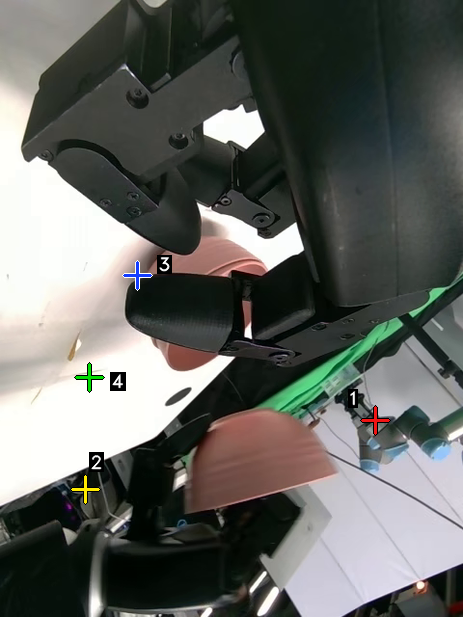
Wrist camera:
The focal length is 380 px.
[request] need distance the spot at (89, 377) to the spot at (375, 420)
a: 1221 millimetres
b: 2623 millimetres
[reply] a
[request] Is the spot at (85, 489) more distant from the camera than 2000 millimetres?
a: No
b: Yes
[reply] a
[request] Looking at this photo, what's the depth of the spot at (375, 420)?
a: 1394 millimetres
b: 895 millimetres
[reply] a
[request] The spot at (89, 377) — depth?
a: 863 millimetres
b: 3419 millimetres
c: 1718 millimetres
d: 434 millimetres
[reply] d
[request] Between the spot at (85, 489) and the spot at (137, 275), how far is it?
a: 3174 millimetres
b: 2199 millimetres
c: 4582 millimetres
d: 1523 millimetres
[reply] d
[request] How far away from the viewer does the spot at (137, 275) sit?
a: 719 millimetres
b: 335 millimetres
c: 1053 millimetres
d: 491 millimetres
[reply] b
